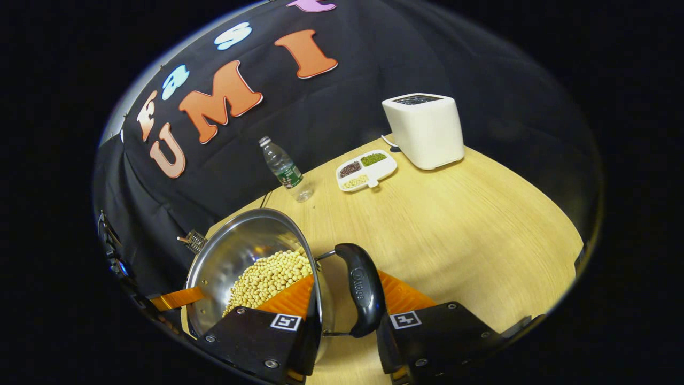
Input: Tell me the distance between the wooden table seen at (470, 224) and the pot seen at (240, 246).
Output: It comes to 13.5 in.
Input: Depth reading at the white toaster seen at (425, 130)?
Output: It's about 10.0 in away.
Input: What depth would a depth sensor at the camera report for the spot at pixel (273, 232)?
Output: Approximately 7.9 in.
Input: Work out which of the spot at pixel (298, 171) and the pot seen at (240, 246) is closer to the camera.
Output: The pot seen at (240, 246), by the look of it.
